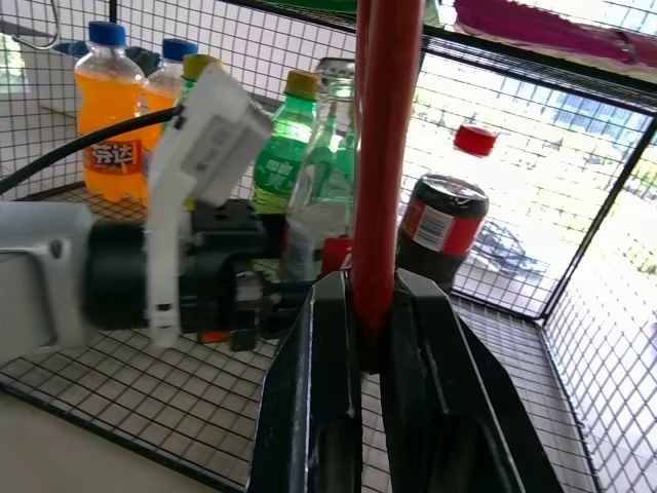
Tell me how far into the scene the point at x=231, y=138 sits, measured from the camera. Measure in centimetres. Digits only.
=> 15.7
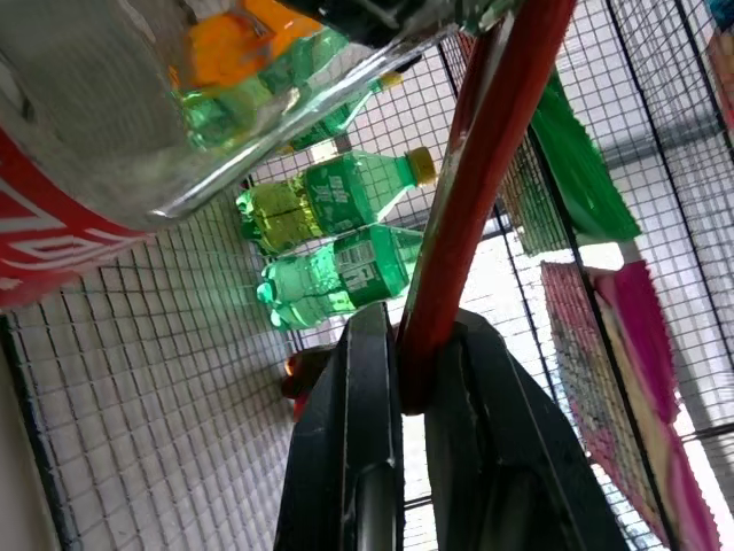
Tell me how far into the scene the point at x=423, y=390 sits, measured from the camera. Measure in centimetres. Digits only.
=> 8.1
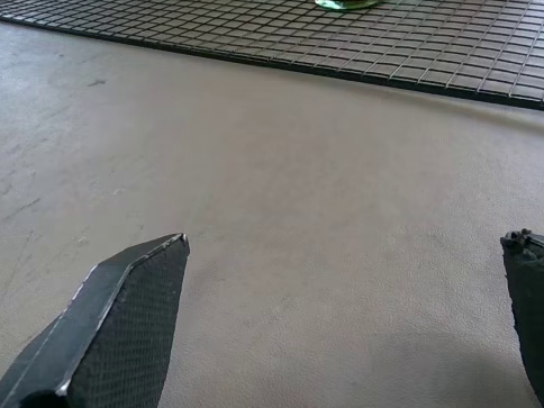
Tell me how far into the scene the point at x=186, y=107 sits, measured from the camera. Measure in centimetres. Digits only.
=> 19.6
